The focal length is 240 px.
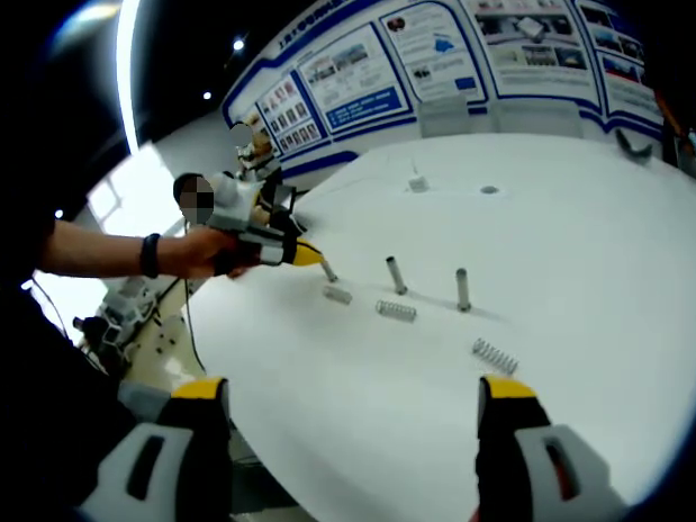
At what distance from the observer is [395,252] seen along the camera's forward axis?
1.277 feet

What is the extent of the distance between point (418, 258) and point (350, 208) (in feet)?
1.02

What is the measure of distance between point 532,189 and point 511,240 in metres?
0.19

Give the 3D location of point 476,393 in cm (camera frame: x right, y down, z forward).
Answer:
(11.8, 12.2, 17.0)

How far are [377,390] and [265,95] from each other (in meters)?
3.79

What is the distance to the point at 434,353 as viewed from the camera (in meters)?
0.22

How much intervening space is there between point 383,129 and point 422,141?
5.063 feet

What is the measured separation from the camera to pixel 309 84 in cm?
224.2

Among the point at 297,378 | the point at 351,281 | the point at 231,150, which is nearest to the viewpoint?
the point at 297,378

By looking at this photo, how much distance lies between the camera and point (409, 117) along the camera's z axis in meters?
1.96

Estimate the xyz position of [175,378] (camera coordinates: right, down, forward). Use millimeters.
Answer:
(-1606, 1062, 1551)

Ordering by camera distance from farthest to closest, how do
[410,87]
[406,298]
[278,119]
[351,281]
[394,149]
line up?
1. [278,119]
2. [410,87]
3. [394,149]
4. [351,281]
5. [406,298]

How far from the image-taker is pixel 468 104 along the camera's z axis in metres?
1.50

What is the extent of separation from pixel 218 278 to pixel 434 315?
2.065 ft

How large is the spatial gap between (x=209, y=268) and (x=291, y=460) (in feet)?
0.88

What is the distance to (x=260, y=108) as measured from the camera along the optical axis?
9.720 feet

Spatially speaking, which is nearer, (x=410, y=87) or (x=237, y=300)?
(x=237, y=300)

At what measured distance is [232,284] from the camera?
1.859 feet

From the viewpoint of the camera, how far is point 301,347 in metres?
0.31

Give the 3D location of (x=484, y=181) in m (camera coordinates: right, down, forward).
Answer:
(0.311, -0.186, 0.457)

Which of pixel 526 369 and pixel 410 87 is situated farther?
pixel 410 87

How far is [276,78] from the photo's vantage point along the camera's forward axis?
2.37m

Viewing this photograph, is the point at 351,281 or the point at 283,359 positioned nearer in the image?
the point at 283,359
